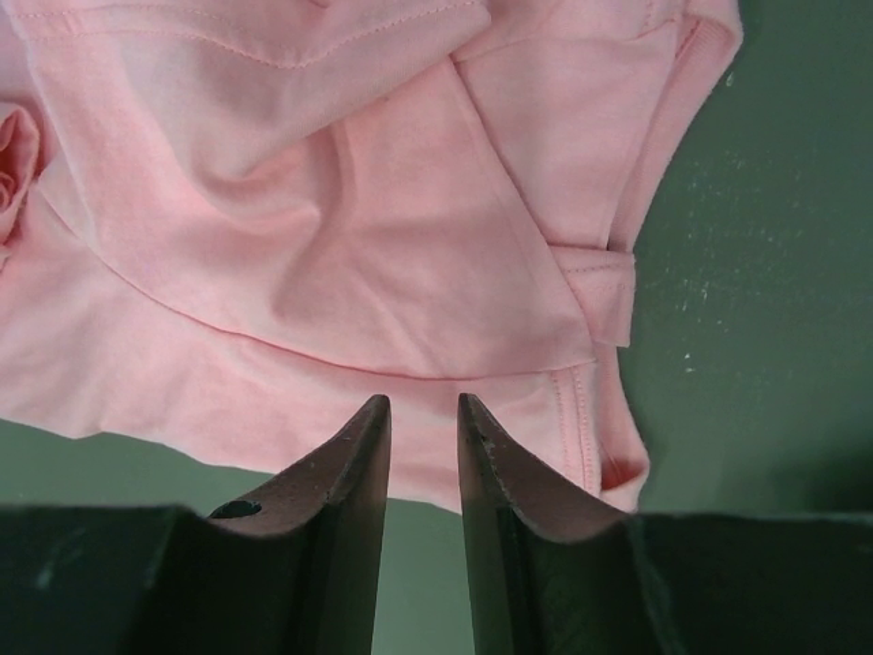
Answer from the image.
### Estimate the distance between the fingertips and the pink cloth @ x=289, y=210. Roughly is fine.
0.07 m

